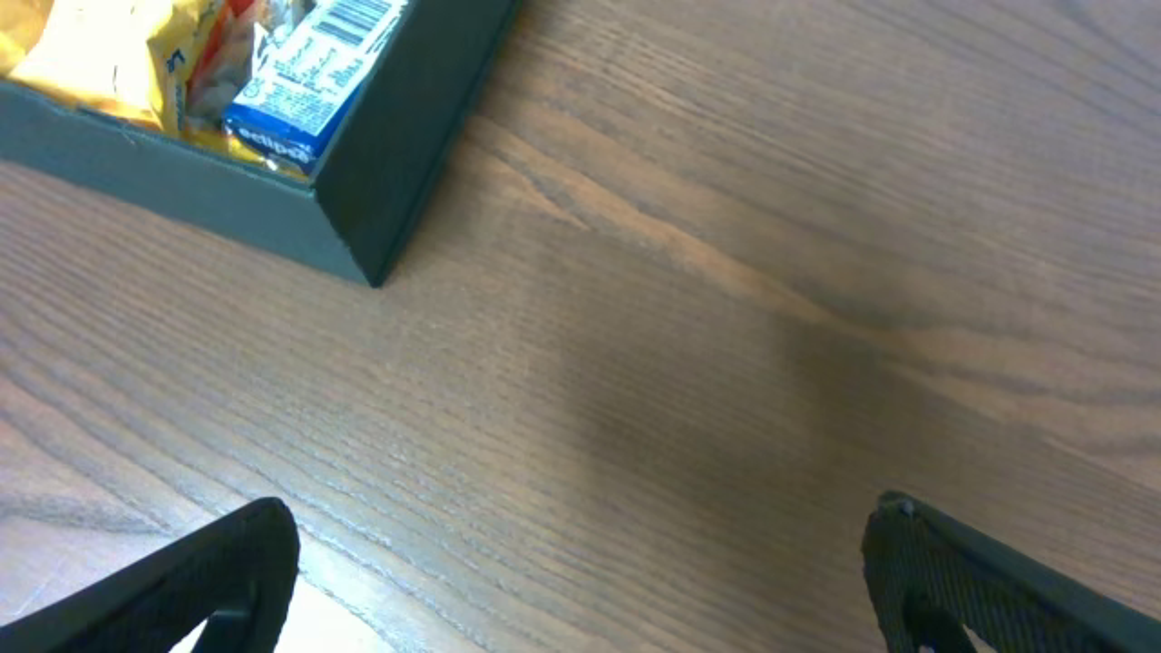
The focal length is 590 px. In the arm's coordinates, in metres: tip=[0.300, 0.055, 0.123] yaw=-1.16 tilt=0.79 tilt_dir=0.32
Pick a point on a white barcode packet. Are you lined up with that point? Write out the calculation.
White barcode packet: at (283, 115)
Going straight down, the gripper lands at: (543, 542)
Offset right in the image: about -0.090 m
Offset up in the image: about 0.129 m
Image right, in the arm's axes = (cos(yaw), sin(yaw)) = (cos(-1.16), sin(-1.16)) = (0.399, -0.917)
Image up, in the arm's axes = (-sin(yaw), cos(yaw)) = (0.917, 0.399)
Move = offset right * image right + offset up * image up = -0.090 * (0.399, -0.917) + 0.129 * (0.917, 0.399) = (0.082, 0.134) m
Target = tip + move = (0.300, 0.055) + (0.082, 0.134) = (0.382, 0.189) m
Distance to move = sqrt(0.082^2 + 0.134^2) = 0.157 m
Lined up (within 0.02 m)? 0.157 >= 0.02, so no
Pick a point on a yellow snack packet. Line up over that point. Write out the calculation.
Yellow snack packet: at (115, 55)
Going straight down, the gripper lands at: (543, 542)
Offset right in the image: about -0.142 m
Offset up in the image: about 0.143 m
Image right, in the arm's axes = (cos(yaw), sin(yaw)) = (cos(-1.16), sin(-1.16)) = (0.399, -0.917)
Image up, in the arm's axes = (-sin(yaw), cos(yaw)) = (0.917, 0.399)
Move = offset right * image right + offset up * image up = -0.142 * (0.399, -0.917) + 0.143 * (0.917, 0.399) = (0.074, 0.187) m
Target = tip + move = (0.300, 0.055) + (0.074, 0.187) = (0.374, 0.242) m
Distance to move = sqrt(0.074^2 + 0.187^2) = 0.201 m
Already lined up (within 0.02 m)? 0.201 >= 0.02, so no
